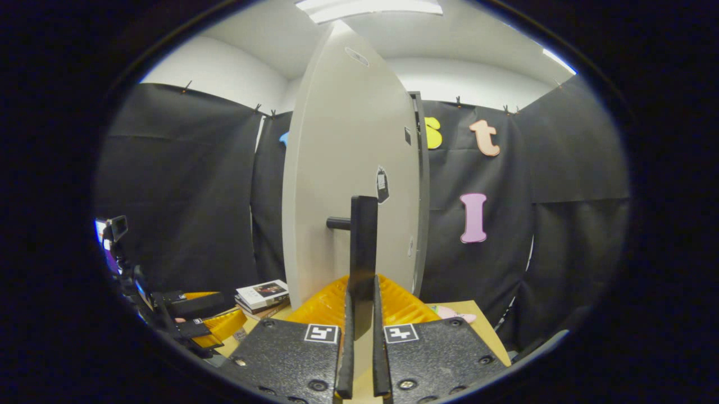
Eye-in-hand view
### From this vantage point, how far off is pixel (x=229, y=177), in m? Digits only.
0.868

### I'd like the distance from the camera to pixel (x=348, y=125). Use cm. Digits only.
16.1

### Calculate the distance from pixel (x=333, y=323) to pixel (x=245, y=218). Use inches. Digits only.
41.5

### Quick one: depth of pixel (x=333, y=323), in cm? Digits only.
7.9

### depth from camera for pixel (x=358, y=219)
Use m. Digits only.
0.124

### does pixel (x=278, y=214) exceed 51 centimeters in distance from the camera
yes

